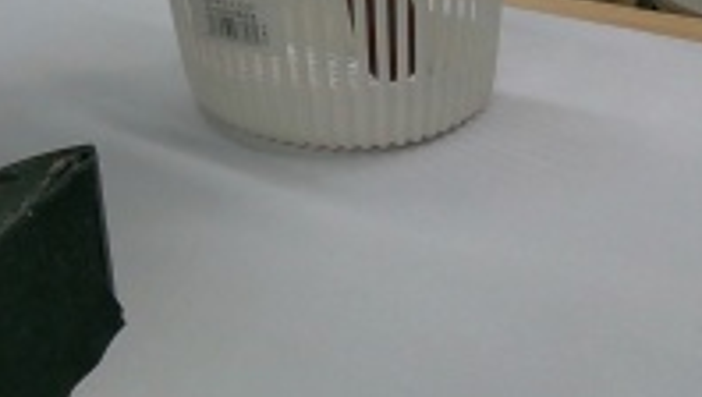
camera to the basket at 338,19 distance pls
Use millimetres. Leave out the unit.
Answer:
282
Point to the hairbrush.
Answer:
No hairbrush visible.
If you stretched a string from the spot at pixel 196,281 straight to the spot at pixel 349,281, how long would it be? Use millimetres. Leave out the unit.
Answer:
49
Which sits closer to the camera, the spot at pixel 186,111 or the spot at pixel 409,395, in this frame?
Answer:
spot at pixel 409,395
